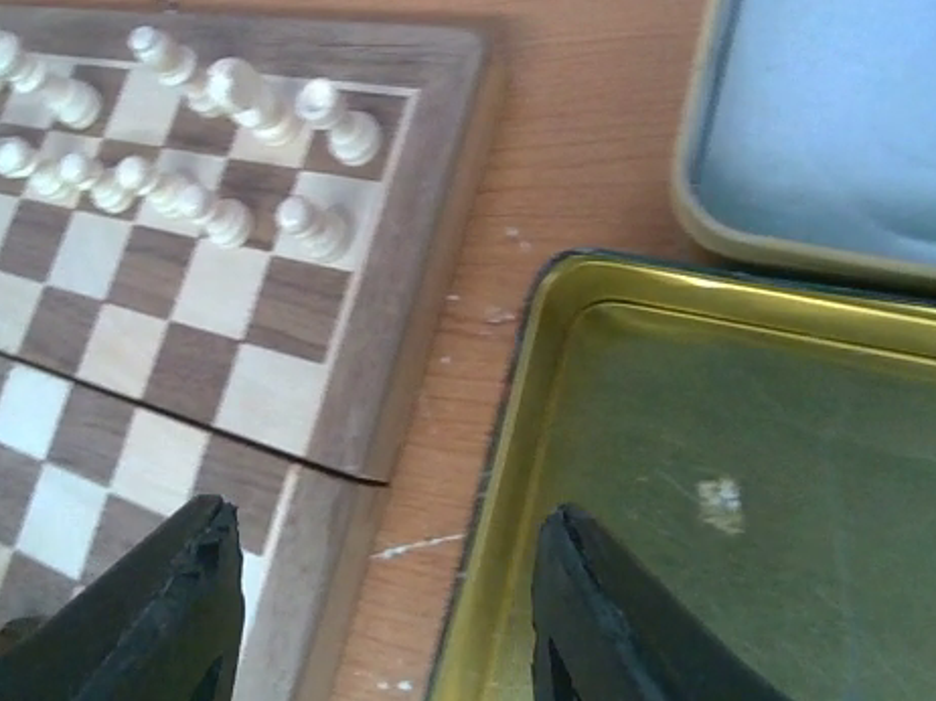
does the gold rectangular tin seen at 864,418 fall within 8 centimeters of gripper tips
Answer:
No
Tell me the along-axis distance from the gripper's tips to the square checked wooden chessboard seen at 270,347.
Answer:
13.7 centimeters ahead.
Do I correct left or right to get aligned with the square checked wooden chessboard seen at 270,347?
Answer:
Confirmed: left.
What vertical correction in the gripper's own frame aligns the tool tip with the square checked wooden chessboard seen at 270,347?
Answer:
It's 6.4 centimeters down in the gripper's frame.
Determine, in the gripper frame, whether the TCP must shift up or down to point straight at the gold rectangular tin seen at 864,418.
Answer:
It's down.
